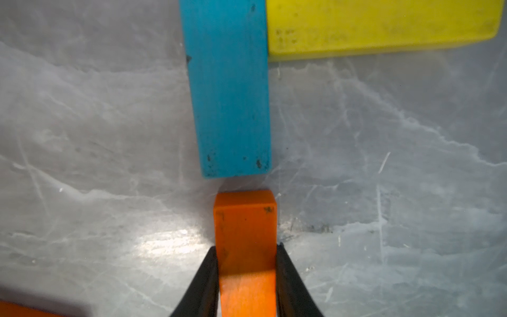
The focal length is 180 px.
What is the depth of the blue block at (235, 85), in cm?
6.8
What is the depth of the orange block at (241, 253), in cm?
8.7
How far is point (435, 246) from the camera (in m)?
0.110
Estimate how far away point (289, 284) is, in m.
0.068
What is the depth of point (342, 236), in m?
0.104
